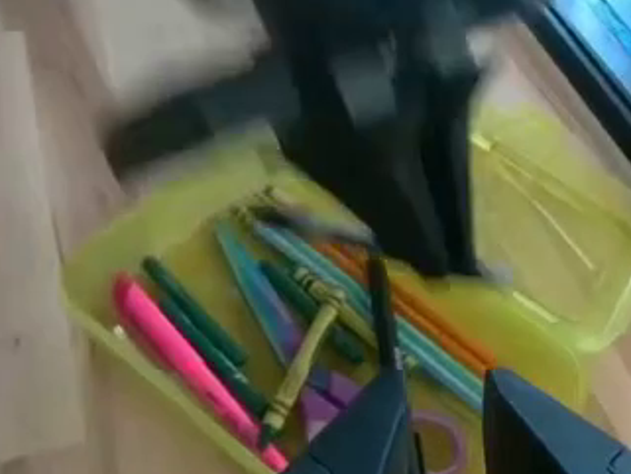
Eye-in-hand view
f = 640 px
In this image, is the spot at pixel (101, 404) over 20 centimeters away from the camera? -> yes
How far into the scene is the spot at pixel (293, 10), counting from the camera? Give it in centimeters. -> approximately 19.7 centimeters
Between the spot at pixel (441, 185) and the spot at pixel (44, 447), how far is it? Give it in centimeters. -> approximately 19.7 centimeters
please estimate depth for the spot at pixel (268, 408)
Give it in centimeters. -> approximately 28.4 centimeters
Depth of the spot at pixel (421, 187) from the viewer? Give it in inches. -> approximately 8.6 inches
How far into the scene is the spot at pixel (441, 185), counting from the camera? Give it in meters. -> approximately 0.233 meters
